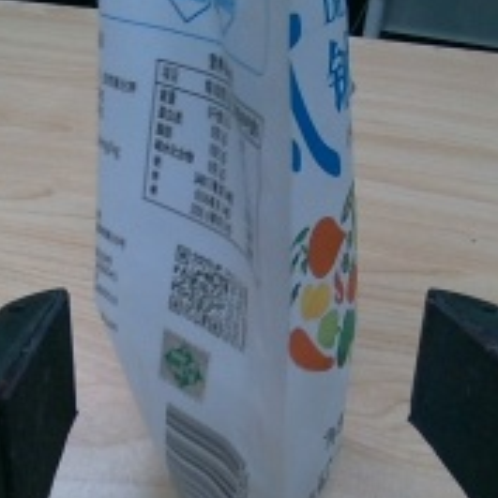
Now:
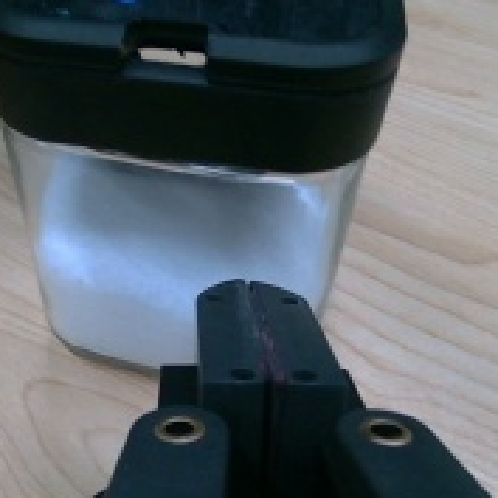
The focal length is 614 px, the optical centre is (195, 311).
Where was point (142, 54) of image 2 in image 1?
moved
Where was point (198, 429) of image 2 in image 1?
on the gripper
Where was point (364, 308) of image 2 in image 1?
out of view
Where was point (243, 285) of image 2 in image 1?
out of view
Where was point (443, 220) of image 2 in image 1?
out of view
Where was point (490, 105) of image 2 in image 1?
out of view
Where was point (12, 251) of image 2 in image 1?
out of view
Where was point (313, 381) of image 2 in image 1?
on the gripper
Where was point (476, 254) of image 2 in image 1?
out of view
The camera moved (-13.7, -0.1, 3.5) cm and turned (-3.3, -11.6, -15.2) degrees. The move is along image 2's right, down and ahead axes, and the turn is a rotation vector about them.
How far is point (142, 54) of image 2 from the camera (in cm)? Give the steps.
In image 1: it moved, so can't triangulate
Depth ≈ 10.1 cm
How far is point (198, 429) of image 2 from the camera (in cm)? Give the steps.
In image 1: it moves with the camera, so can't triangulate
Depth ≈ 7.3 cm
